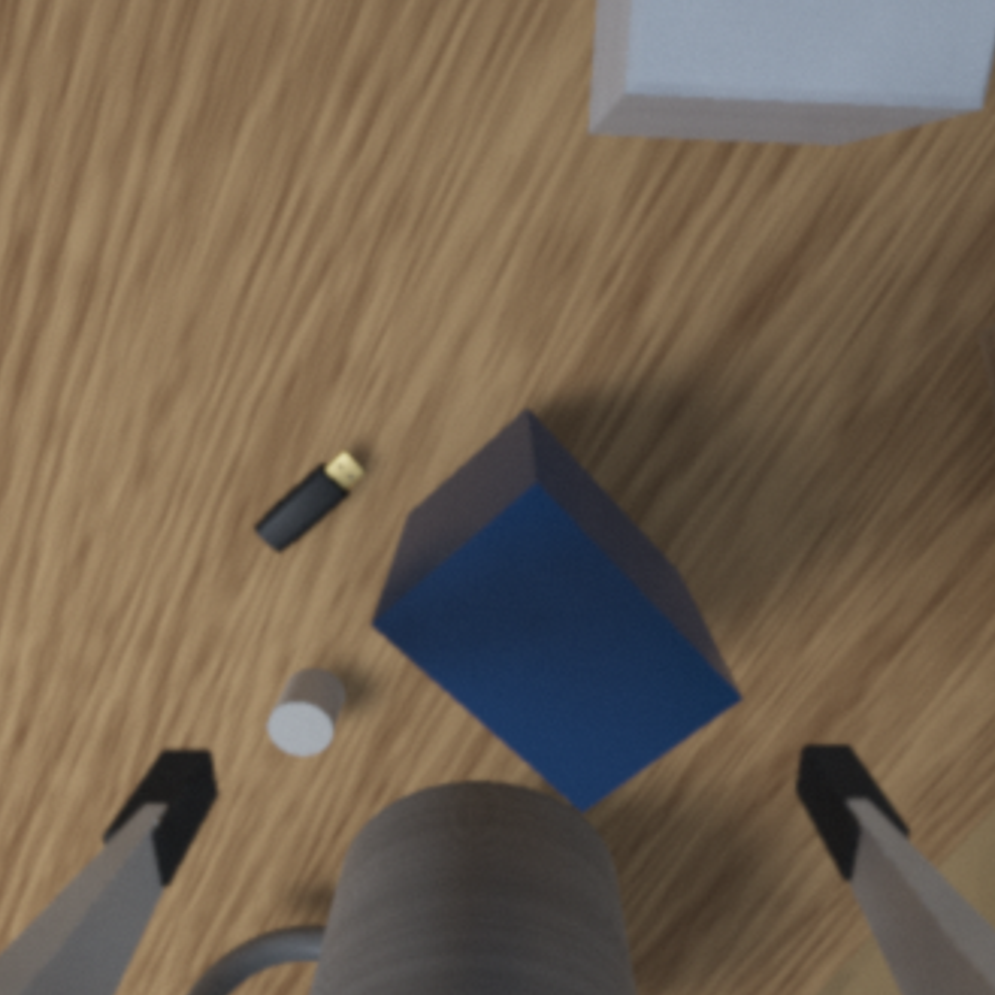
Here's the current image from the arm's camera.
For the next grasp on the plug at (x=309, y=500), shift left or shift right? Format: JSON
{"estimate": "left"}
How far the fingers are from the cap at (x=306, y=712) (cm)? Roughly is fine. Format: JSON
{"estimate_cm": 10}
To center the gripper on the mug at (x=430, y=963), go left or right? Format: JSON
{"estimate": "left"}
What's the left/right, up/down, in/out move that gets the jaws onto the surface at (x=512, y=518) (cm)? Roughly is fine. Format: JSON Count right and up and forward as positive.
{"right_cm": 0, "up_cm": 3, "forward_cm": 3}
Distance and direction, both horizontal and vertical, from the gripper's aim to the surface at (x=763, y=279) (cm)? Roughly is fine. Format: JSON Count right and up as positive.
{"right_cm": 6, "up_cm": 7}
Is the block at (x=551, y=618) positioned less than 1 cm from the arm's fingertips? Format: JSON
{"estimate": false}
